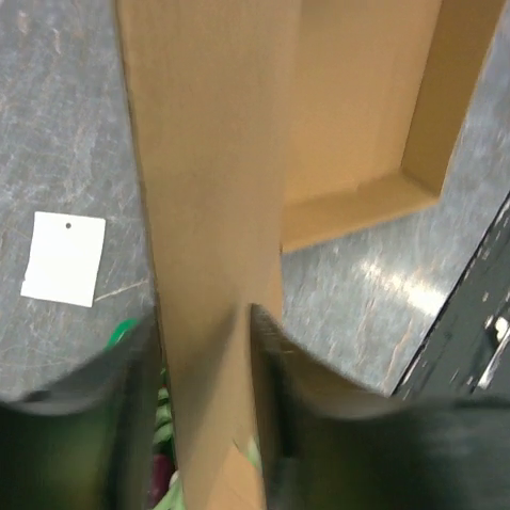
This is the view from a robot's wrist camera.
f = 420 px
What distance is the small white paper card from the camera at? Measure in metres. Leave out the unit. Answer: 0.51
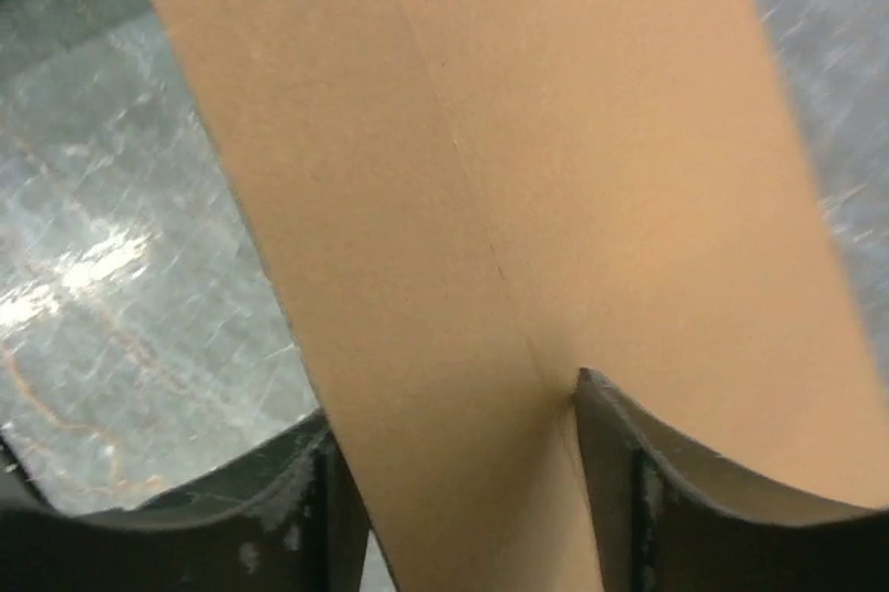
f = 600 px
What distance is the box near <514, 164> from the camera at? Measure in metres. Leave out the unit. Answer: 0.16
